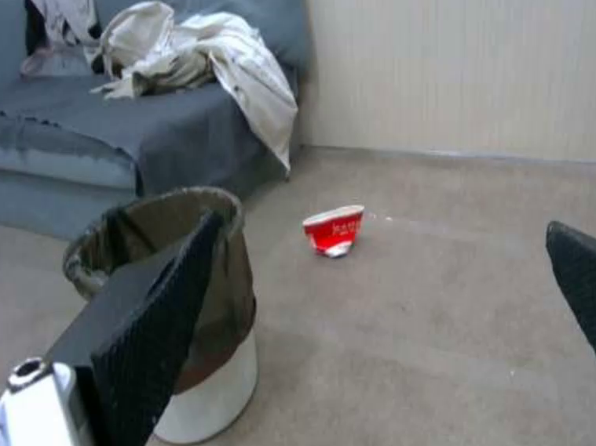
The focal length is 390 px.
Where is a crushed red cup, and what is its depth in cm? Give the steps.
Pixel: (332, 230)
Edges: (310, 241), (360, 226)
Size in the image = √((360 - 310)² + (241 - 226)²) = 52 px
Physical size ≈ 12.9 cm
Depth = focal length · physical size / size in the image = 390 · 12.9 / 52 = 96.8 cm
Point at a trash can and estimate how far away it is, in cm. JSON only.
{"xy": [144, 229], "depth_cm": 66.7}
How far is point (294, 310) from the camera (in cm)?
83.7
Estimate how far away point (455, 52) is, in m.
1.28
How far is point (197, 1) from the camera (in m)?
1.37
